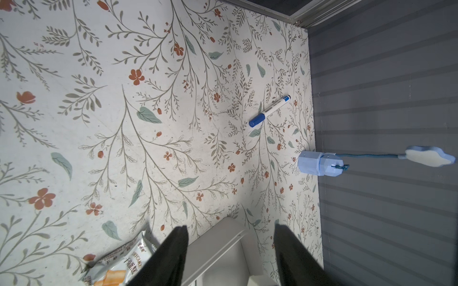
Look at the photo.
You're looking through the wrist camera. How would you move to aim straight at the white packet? Left by 13.7 cm; down by 12.9 cm
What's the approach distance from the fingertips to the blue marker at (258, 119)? Approx. 25.7 cm
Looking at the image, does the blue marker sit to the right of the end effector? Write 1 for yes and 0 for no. 1
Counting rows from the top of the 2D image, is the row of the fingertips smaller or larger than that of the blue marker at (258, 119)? Larger
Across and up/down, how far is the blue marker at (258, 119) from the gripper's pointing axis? Right by 6.3 cm; down by 2.3 cm
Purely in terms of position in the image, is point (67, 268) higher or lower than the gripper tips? Lower
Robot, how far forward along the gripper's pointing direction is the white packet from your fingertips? Approx. 4.6 cm
